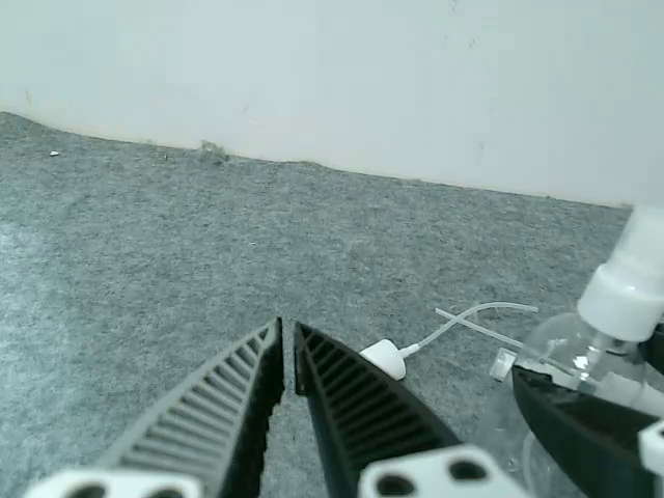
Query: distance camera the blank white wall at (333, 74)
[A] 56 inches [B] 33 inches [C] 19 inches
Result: C
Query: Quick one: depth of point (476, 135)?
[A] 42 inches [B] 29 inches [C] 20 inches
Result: C
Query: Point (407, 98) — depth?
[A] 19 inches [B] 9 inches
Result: A
